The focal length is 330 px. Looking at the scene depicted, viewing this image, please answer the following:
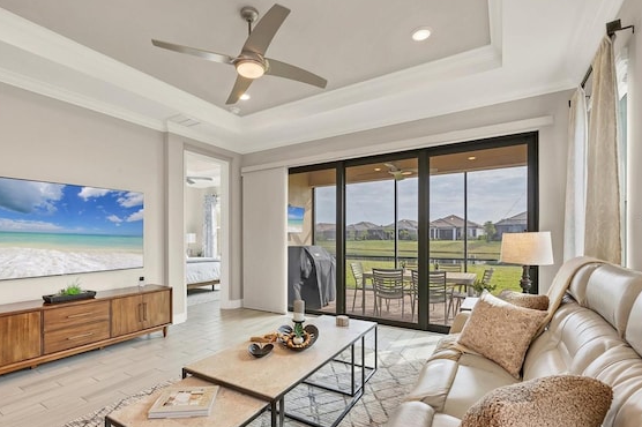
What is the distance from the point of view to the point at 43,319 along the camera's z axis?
287cm

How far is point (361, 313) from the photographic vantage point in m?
4.67

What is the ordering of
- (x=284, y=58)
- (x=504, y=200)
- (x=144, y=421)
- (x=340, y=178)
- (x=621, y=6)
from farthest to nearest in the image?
(x=340, y=178) → (x=504, y=200) → (x=284, y=58) → (x=621, y=6) → (x=144, y=421)

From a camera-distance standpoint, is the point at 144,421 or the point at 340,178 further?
the point at 340,178

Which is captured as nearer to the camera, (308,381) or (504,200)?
(308,381)

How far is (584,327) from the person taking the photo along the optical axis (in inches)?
59.3

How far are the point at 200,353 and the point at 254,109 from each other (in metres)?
3.10

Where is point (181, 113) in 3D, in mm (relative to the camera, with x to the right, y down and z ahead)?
(-1743, -1245, 4084)

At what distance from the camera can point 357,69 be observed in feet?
11.5

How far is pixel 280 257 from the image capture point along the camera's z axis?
5.18 m

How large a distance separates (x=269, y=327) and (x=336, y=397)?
6.61 ft

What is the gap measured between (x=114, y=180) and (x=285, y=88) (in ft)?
7.72

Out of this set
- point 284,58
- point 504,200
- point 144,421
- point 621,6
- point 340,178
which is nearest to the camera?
point 144,421

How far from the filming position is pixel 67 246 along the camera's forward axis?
3.43 metres

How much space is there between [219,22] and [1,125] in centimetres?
235

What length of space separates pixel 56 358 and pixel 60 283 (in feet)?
2.65

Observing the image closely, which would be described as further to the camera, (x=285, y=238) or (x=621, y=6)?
(x=285, y=238)

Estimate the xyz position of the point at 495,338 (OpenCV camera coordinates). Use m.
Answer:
(1.04, 0.75, 2.02)

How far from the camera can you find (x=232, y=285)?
5456mm

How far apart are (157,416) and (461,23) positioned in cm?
334

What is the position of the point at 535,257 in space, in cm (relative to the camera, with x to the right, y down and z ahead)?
(177, 37, 283)

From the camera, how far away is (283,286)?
5.14 metres

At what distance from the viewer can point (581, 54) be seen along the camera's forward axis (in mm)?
2861
